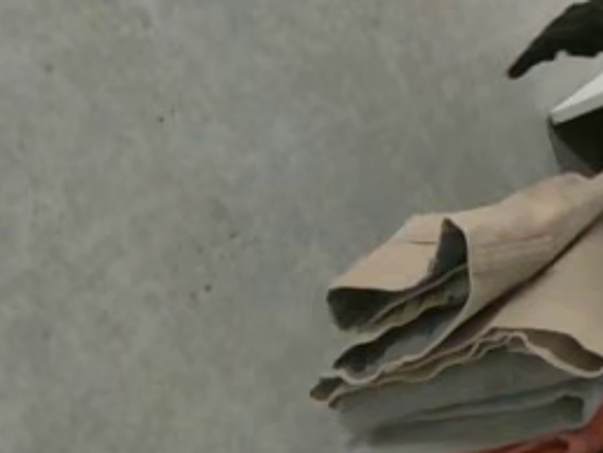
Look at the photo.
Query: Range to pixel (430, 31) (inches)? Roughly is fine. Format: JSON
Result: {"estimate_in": 58}
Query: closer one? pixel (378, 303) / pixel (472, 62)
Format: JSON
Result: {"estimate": "pixel (378, 303)"}
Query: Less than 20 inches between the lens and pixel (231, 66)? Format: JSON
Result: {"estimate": false}
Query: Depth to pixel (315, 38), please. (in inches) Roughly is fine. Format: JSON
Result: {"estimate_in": 48}
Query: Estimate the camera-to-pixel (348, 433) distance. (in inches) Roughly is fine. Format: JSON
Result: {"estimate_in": 26}
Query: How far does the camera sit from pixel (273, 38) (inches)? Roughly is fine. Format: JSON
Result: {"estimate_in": 45}
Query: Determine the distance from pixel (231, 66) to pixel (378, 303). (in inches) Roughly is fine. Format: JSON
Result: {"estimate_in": 20}
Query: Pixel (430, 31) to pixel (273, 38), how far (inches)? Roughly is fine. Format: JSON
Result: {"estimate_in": 16}
